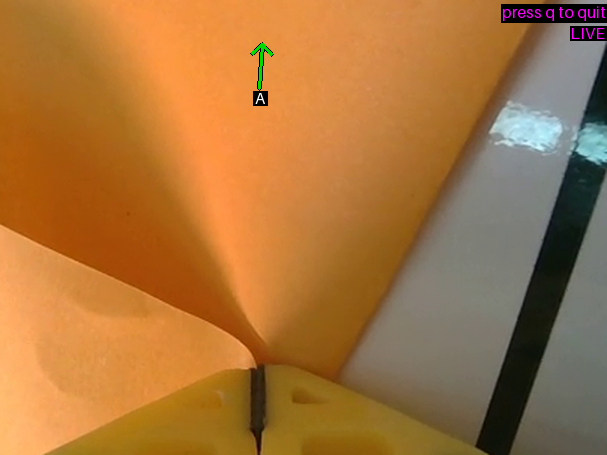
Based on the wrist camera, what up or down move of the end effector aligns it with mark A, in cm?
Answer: up by 5.2 cm
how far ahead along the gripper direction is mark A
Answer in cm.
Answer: 1.6 cm
